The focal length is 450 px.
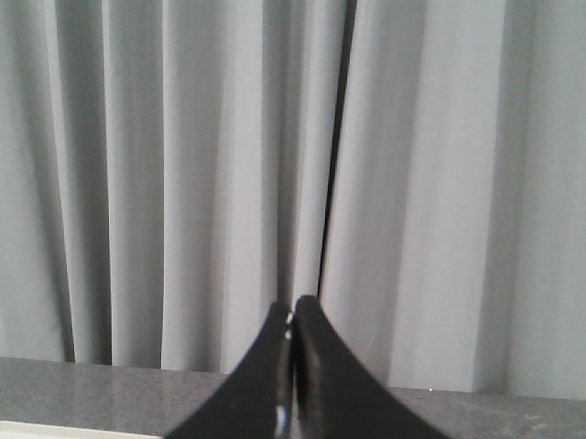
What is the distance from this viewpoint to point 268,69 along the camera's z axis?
2.130 ft

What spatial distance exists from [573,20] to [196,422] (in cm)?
72.2

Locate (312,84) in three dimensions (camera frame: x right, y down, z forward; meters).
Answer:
(0.032, -0.178, 0.647)

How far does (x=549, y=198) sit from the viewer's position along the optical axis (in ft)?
2.130

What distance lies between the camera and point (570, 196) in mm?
636

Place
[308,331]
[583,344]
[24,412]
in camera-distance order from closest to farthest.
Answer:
[308,331] → [24,412] → [583,344]

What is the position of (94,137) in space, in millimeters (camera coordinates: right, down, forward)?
(-315, -115, 732)

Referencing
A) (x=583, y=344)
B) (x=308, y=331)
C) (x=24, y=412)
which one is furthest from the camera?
(x=583, y=344)

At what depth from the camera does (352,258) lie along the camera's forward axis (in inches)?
26.56

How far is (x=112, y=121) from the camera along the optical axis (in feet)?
2.265

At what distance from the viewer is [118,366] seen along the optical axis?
732mm

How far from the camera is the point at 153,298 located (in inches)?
29.98

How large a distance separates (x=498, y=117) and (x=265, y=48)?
334mm

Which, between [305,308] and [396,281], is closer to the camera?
[305,308]

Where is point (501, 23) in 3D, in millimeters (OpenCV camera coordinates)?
(276, -243, 595)

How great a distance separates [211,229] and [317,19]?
1.158 feet

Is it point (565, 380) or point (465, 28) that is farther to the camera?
point (565, 380)

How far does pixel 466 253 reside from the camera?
64.9 cm

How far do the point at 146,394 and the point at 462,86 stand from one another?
620mm

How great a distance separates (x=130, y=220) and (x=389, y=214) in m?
0.410

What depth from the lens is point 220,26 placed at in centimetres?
66.6

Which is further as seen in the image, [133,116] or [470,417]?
[133,116]

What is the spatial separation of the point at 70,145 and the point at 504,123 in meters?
0.638
